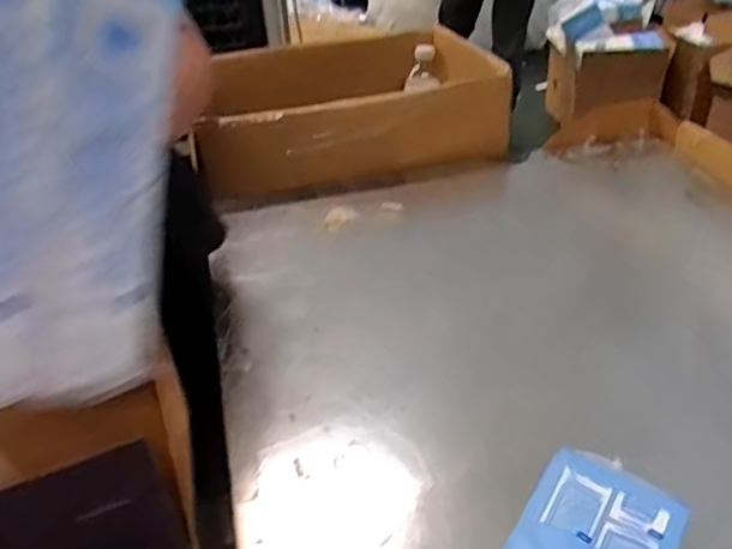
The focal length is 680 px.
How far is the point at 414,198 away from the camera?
3.257 feet

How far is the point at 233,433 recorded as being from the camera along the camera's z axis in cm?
65.6

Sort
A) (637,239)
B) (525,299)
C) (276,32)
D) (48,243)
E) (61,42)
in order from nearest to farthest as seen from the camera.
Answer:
(61,42), (48,243), (525,299), (637,239), (276,32)

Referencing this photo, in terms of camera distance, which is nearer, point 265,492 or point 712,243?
point 265,492

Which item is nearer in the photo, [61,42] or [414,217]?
[61,42]

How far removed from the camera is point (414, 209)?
96.6 centimetres

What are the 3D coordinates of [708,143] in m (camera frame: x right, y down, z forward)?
(0.505, -0.194, 1.009)

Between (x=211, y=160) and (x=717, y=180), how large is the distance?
28.44 inches

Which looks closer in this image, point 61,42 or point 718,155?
point 61,42

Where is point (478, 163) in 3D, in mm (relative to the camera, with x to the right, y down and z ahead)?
(178, -176, 1087)

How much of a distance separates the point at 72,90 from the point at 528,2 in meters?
2.111

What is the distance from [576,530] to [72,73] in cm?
38.7

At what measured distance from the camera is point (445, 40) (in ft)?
4.113

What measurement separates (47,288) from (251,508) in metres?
0.282

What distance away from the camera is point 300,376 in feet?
2.350

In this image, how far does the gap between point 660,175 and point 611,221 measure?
143mm

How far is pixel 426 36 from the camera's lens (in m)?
1.257

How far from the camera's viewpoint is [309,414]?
2.214 feet

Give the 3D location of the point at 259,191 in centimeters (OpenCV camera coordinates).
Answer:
(-16.1, -12.7, 104.1)

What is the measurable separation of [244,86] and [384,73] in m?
0.273

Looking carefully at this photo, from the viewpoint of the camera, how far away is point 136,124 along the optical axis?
1.411ft

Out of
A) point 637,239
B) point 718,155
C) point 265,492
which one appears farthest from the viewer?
point 718,155

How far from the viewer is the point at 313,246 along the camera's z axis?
89.4 centimetres
